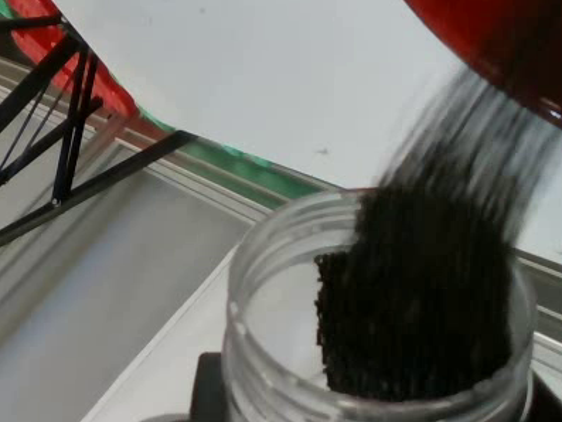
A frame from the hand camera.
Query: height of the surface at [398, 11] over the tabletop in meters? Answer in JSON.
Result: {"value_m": 0.000}
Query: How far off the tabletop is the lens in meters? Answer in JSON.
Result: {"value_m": 0.188}
